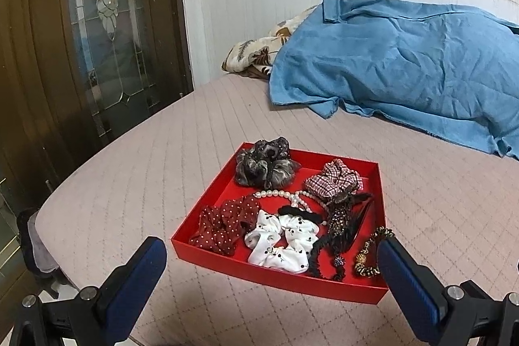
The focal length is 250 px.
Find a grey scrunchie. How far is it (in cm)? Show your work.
Location: (265, 162)
Opposite edges: (236, 163), (299, 163)
Apparent size = 299 - 236 = 63 px
Physical size: about 10.0 cm
Distance from the camera = focal length * physical size / apparent size = 250 * 10.0 / 63 = 39.7 cm
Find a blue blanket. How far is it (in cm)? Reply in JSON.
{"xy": [417, 69], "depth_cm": 53.5}
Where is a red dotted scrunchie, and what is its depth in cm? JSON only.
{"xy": [222, 229], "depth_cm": 27.4}
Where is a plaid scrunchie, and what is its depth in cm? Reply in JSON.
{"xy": [332, 181], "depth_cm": 35.4}
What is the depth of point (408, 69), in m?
0.55
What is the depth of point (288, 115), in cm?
61.1
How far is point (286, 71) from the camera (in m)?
0.70
